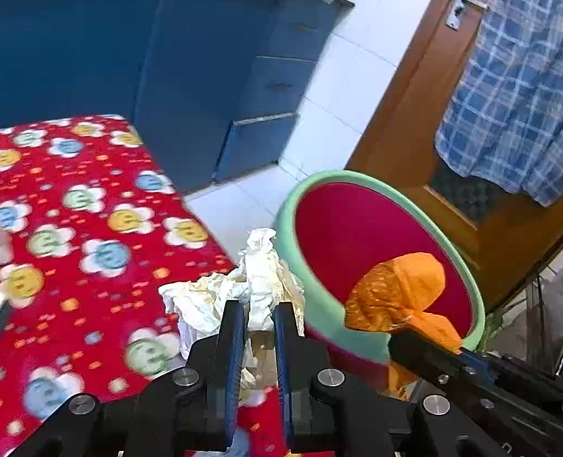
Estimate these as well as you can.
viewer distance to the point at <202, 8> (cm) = 64
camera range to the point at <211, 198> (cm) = 119
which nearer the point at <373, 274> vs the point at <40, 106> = point at <373, 274>
